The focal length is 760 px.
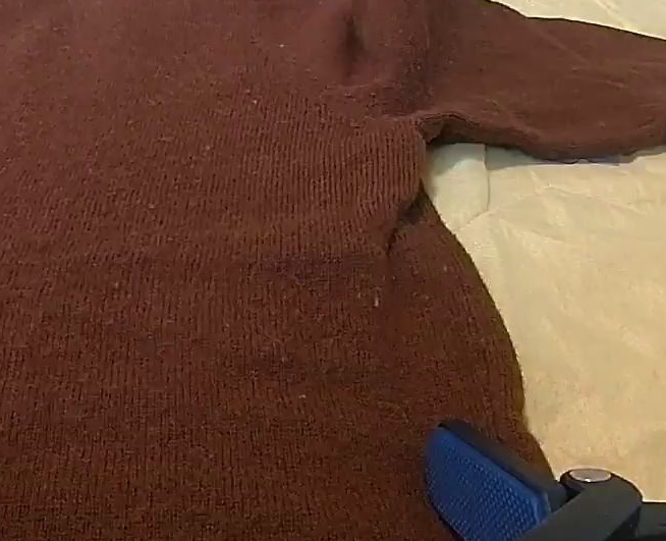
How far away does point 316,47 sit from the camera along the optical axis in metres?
0.293

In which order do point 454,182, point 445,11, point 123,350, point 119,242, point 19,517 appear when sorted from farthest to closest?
1. point 445,11
2. point 454,182
3. point 119,242
4. point 123,350
5. point 19,517

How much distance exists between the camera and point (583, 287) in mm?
208

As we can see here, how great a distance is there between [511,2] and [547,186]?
0.183m

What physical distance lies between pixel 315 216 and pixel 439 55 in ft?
0.382

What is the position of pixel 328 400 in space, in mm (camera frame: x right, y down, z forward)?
(-1, 28, 163)

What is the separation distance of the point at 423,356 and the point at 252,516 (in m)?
0.059

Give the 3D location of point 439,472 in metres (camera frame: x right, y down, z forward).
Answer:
(0.021, 0.037, 0.139)

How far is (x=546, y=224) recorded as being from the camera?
0.749 feet

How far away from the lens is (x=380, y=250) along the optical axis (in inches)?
7.92

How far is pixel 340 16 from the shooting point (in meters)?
0.316

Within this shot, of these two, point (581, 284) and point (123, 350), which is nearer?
point (123, 350)

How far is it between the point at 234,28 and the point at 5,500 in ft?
0.731

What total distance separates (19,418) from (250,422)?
1.89 inches

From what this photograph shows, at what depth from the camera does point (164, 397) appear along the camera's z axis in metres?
0.157

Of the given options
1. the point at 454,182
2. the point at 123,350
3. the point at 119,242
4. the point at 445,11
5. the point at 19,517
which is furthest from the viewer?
the point at 445,11

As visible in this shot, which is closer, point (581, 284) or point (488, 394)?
point (488, 394)

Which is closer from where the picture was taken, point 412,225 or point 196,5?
point 412,225

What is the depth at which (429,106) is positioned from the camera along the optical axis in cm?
26.3

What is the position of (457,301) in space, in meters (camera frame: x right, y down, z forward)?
(0.032, 0.008, 0.191)

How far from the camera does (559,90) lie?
0.298m

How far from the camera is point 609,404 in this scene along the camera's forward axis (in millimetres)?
175
